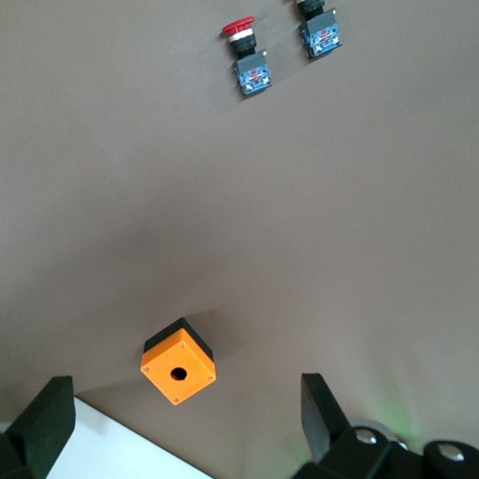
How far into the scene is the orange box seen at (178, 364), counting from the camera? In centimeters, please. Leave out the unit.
50.9
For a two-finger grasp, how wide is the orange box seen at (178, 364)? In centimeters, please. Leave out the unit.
8.9
